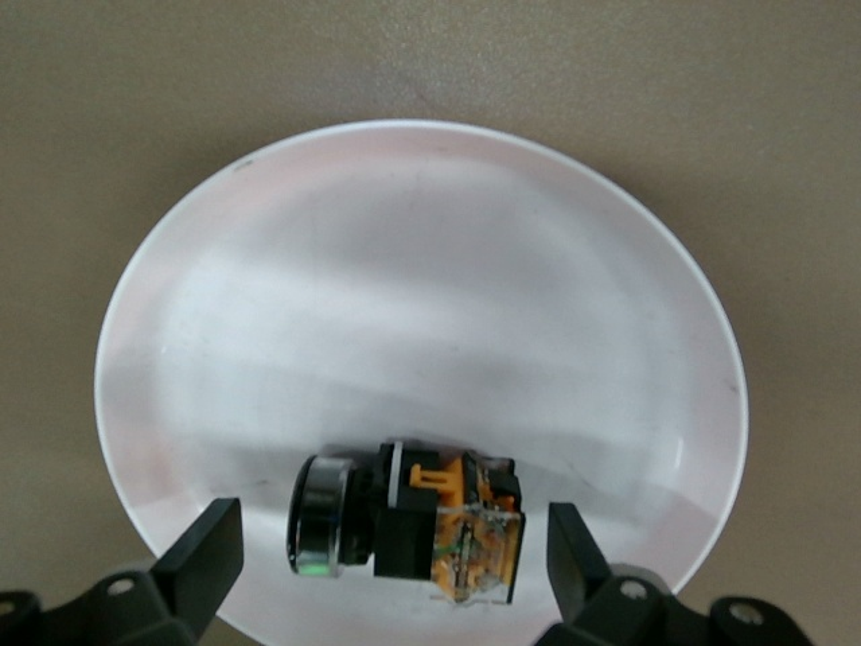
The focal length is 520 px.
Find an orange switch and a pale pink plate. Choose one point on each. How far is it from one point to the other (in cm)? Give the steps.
Orange switch: at (410, 526), depth ≈ 14.5 cm
Pale pink plate: at (405, 269), depth ≈ 14.7 cm
Offset across the image ≈ 7.2 cm
Depth offset = 14.7 − 14.5 = 0.2 cm
Total distance = √(offset across the image² + depth offset²) = √(7.2² + 0.2²) = 7.2 cm
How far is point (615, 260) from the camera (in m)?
0.138
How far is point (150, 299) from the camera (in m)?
0.142
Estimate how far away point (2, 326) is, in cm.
16.6
